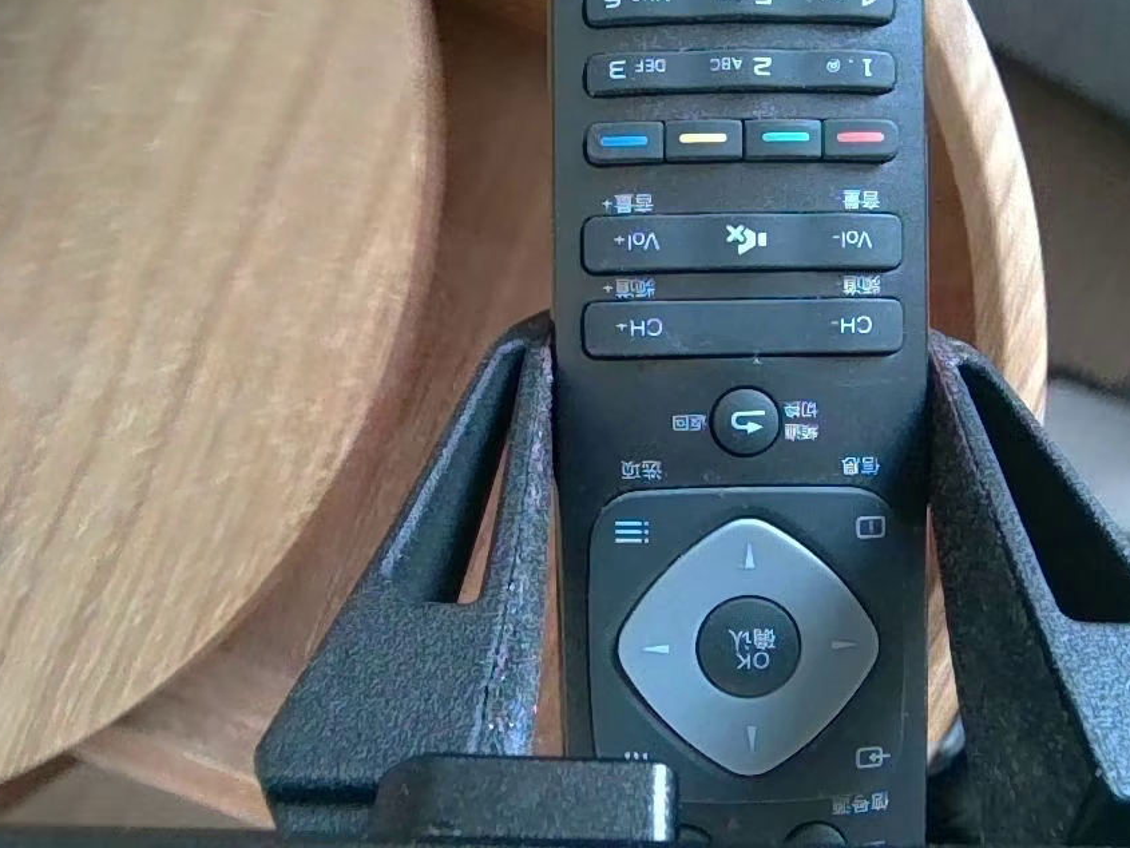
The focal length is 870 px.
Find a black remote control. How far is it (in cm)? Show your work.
Position in the image: (741, 183)
Opposite edges: (557, 366), (927, 362)
Size in pixels = sqrt((927 - 557)^2 + (366 - 362)^2) = 370 px
Real size ≈ 4.7 cm
Distance from the camera = focal length * real size / size in pixels = 870 * 4.7 / 370 = 11.1 cm
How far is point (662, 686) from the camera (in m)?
0.11
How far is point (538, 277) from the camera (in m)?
0.34
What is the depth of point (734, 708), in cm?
10.5
